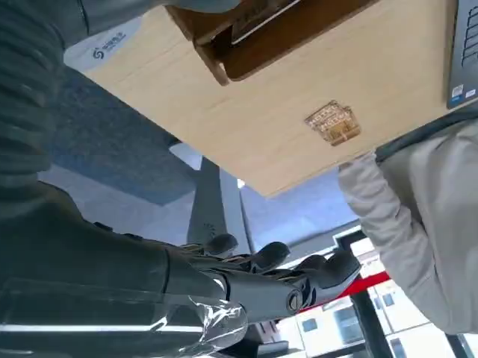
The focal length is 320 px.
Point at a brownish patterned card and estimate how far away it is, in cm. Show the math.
Position in the image: (331, 121)
Edge pixels: (320, 134), (352, 112)
Apparent size = √((352 - 320)² + (134 - 112)²) = 39 px
Real size ≈ 6.1 cm
Distance from the camera = focal length × real size / apparent size = 320 × 6.1 / 39 = 50.1 cm
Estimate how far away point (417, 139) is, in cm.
91.0
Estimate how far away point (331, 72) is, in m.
0.420
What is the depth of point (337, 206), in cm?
285.4
